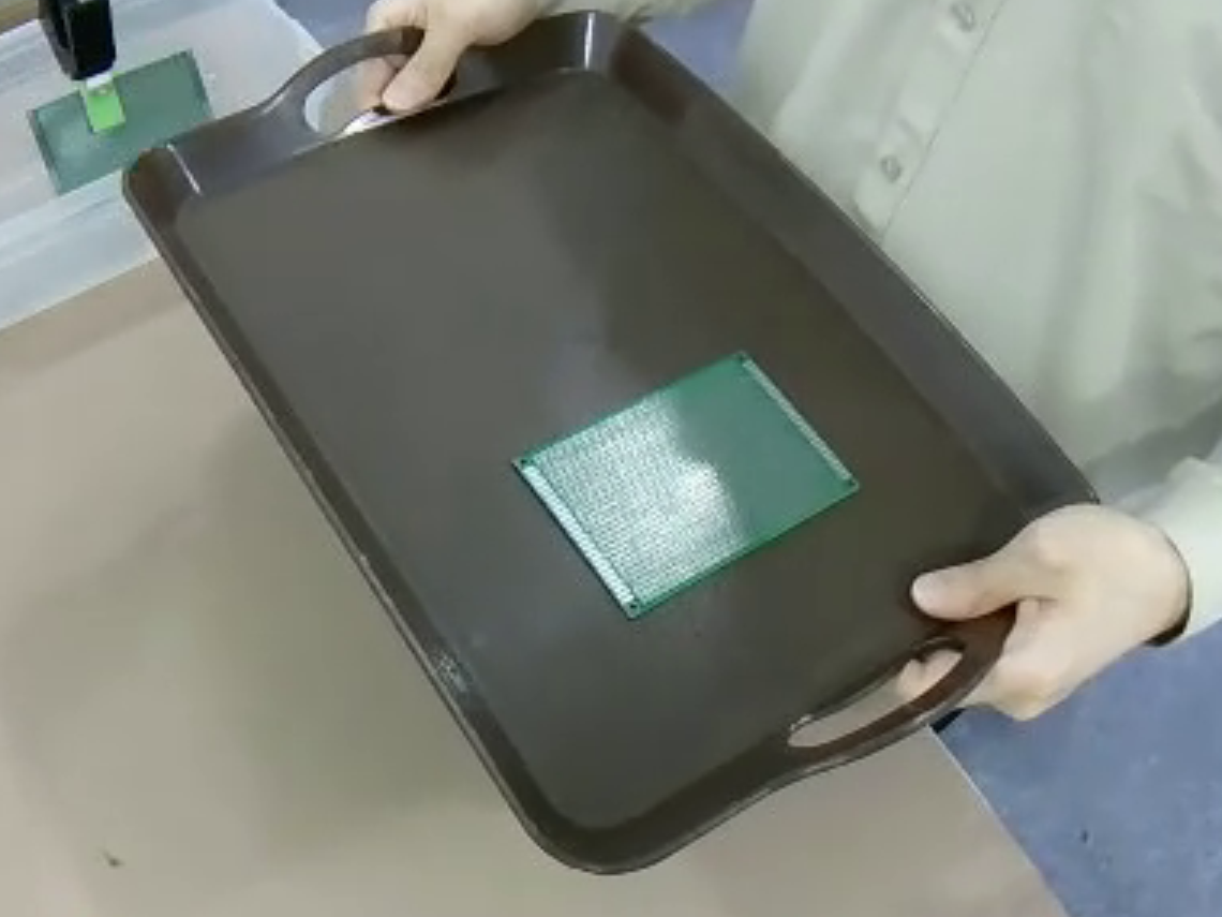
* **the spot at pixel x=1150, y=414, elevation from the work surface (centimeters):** 16.7
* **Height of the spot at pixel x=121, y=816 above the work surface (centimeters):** 0.0
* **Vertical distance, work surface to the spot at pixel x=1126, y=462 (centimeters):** 13.2
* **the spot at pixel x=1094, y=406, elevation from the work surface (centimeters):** 16.0
